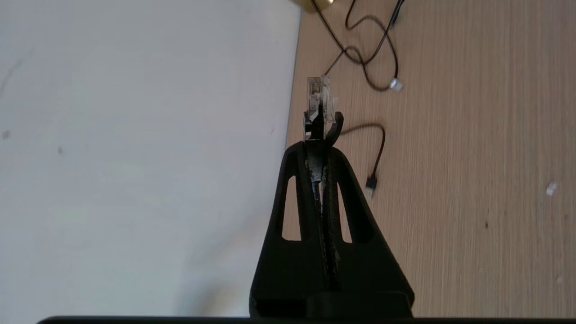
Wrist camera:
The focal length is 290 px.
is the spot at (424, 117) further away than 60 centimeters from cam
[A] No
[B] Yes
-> [A] No
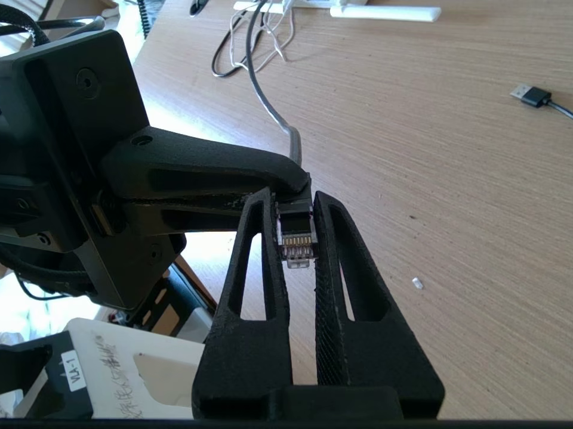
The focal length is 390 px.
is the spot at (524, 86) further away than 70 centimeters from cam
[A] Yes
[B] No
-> [B] No
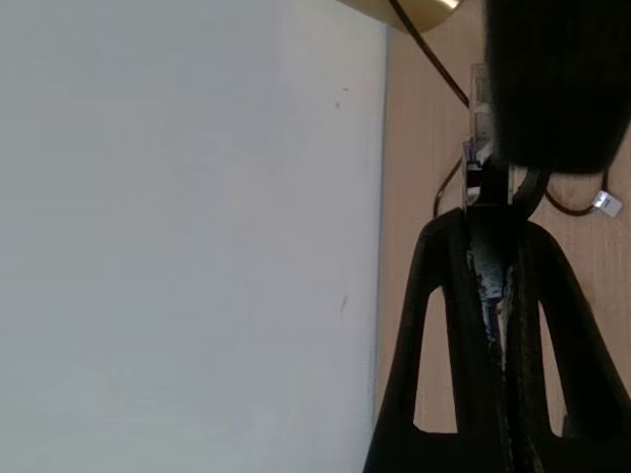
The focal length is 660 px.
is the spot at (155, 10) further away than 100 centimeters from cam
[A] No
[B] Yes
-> [A] No
